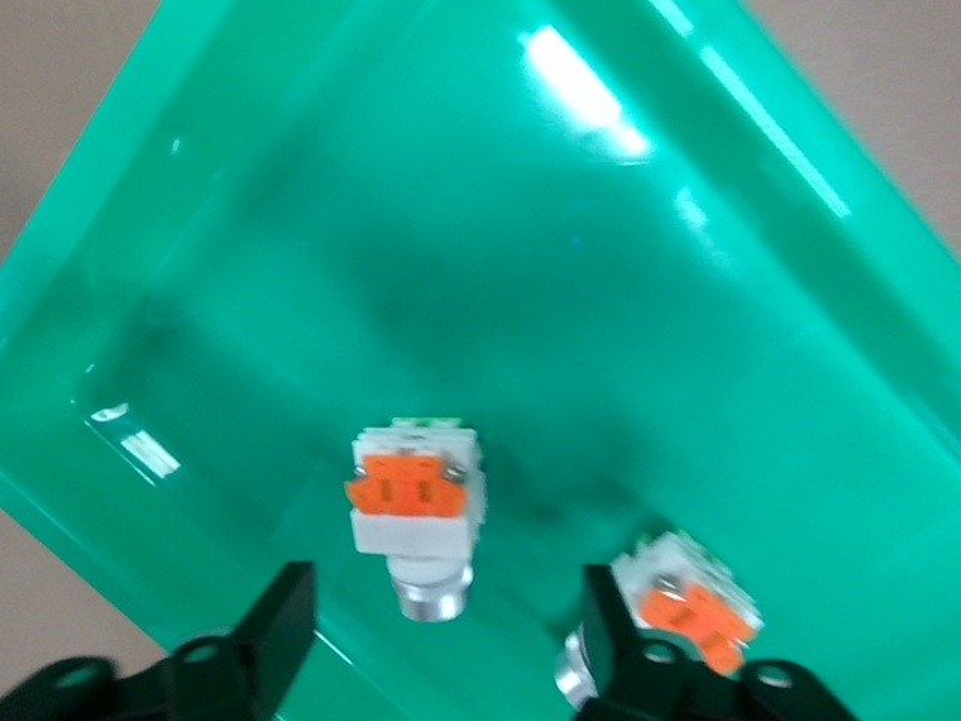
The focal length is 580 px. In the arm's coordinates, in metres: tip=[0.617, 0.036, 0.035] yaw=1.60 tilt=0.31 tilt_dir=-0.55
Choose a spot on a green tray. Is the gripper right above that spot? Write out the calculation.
Green tray: at (581, 229)
Spot straight below the gripper: (458, 556)
Offset right in the picture ≈ 0.034 m
Offset up in the picture ≈ 0.094 m
Picture right, in the arm's axes = (cos(yaw), sin(yaw)) = (cos(1.60), sin(1.60)) = (-0.029, 1.000)
Picture up, in the arm's axes = (-sin(yaw), cos(yaw)) = (-1.000, -0.029)
Move = offset right · picture right + offset up · picture up = 0.034 · (-0.029, 1.000) + 0.094 · (-1.000, -0.029) = (-0.095, 0.031) m
Target = tip + move = (0.617, 0.036) + (-0.095, 0.031) = (0.522, 0.067) m
Distance to move = √((-0.095)² + 0.031²) = 0.100 m
Lined up (within 0.02 m)? 0.100 ≥ 0.02, so no
